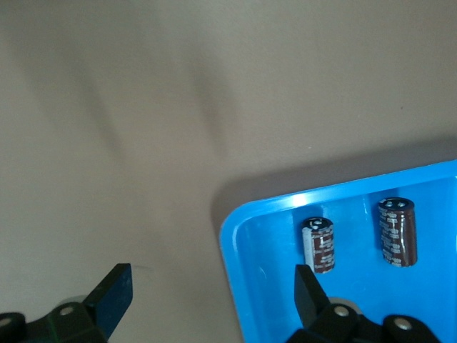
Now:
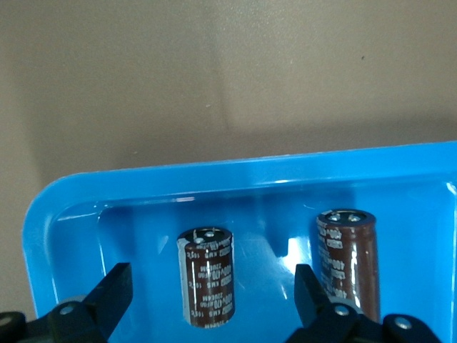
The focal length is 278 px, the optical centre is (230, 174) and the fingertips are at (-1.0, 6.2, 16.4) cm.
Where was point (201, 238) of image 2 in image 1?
[316, 225]
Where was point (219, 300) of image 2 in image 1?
[330, 258]
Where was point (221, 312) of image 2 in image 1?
[331, 264]
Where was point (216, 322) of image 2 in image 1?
[328, 269]
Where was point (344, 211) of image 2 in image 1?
[393, 198]
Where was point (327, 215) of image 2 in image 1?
[384, 203]
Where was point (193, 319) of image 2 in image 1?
[315, 269]
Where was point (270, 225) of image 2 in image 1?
[350, 212]
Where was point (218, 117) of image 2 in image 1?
[316, 153]
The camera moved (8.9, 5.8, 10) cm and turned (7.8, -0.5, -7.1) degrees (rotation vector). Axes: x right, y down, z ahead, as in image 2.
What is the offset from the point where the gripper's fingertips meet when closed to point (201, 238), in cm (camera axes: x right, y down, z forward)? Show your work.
Match in image 1: (316, 225)
Lens distortion: small
Without the rotation = (316, 225) rotated by (-7.8, 0.5, 7.1) degrees = (312, 276)
Shift in x = 312 - 201 = 111 px
Pixels from centre = 312 - 230 = 82 px
Depth = (focal length × move right - pixels from centre × move ahead) / shift = (278 × 8.9 - 82 × 10) / 111 = (2474.2 - 820) / 111 = 1654.2 / 111 = 14.9 cm
Right of the camera = (x - centre x) × depth / focal length = (201 - 230) × 14.9 / 278 = -1.6 cm
Down from the camera = (y - centre y) × depth / focal length = (238 - 174) × 14.9 / 278 = 3.4 cm
Offset = (right, down, depth) - fingertips = (-1.6, 3.4, 14.9) - (-1.0, 6.2, 16.4) = (-0.6, -2.8, -1.5) cm
Between the fingers? no
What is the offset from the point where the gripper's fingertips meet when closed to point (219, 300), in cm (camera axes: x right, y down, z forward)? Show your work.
Match in image 1: (330, 258)
Lens distortion: small
Without the rotation = (330, 258) rotated by (-7.8, 0.5, 7.1) degrees = (324, 315)
Shift in x = 324 - 219 = 105 px
Pixels from centre = 324 - 230 = 94 px
Depth = (focal length × move right - pixels from centre × move ahead) / shift = (278 × 8.9 - 94 × 10) / 105 = (2474.2 - 940) / 105 = 1534.2 / 105 = 14.6 cm
Right of the camera = (x - centre x) × depth / focal length = (219 - 230) × 14.6 / 278 = -0.6 cm
Down from the camera = (y - centre y) × depth / focal length = (300 - 174) × 14.6 / 278 = 6.6 cm
Offset = (right, down, depth) - fingertips = (-0.6, 6.6, 14.6) - (-1.0, 6.2, 16.4) = (0.4, 0.4, -1.8) cm
Between the fingers? yes
